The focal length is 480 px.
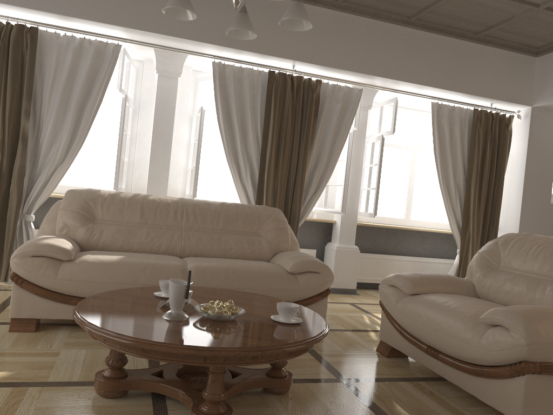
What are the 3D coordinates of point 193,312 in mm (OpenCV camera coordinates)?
(-381, 480, 2189)

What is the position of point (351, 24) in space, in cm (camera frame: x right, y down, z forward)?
(74, -180, 472)

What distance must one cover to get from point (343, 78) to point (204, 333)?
376 cm

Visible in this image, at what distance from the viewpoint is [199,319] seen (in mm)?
2078

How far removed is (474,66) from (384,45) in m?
1.10

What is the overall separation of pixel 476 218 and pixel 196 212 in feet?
10.6

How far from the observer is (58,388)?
7.06 ft

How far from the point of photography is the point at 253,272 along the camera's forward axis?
3302 mm

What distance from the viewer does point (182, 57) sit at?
473 centimetres

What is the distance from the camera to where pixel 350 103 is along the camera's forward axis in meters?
4.96

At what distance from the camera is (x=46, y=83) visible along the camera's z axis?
4107 millimetres

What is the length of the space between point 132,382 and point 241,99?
312 cm

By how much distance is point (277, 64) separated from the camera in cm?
475

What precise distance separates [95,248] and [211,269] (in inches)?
36.0

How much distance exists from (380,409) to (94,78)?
3.58 metres

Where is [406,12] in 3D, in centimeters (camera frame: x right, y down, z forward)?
(127, -189, 465)

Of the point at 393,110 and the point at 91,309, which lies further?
the point at 393,110

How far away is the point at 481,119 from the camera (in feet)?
17.4

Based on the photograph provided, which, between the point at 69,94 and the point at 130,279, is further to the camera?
the point at 69,94

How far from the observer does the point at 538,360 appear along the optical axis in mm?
2076

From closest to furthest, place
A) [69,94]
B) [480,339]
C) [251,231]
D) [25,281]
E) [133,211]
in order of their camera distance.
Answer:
[480,339] → [25,281] → [133,211] → [251,231] → [69,94]

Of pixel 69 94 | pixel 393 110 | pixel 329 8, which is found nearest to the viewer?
pixel 69 94

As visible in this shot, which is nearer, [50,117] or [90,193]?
[90,193]
